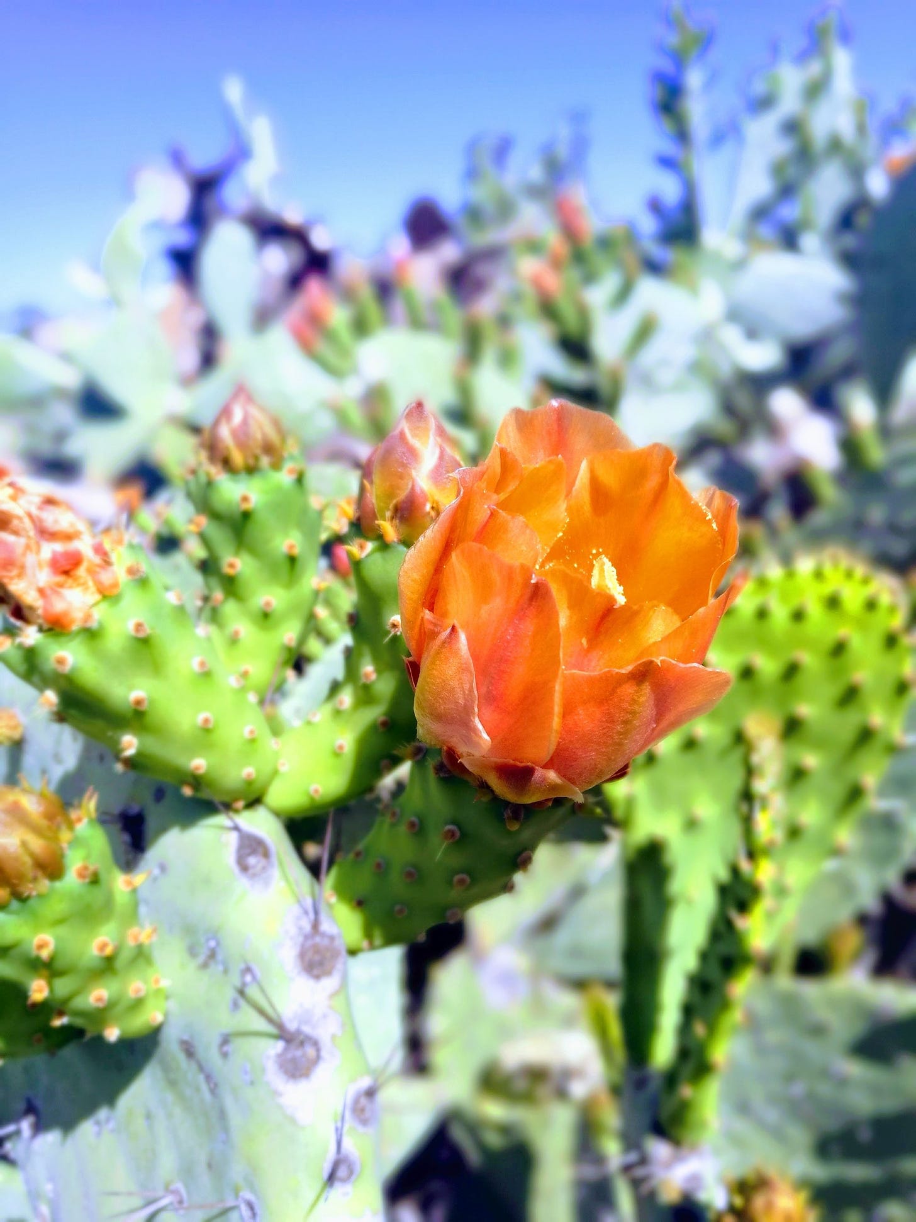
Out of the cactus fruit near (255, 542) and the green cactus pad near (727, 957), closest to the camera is the cactus fruit.
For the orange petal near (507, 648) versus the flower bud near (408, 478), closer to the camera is the orange petal.
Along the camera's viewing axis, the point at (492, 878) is 29.5 cm out.
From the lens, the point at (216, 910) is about 31.6 cm away.
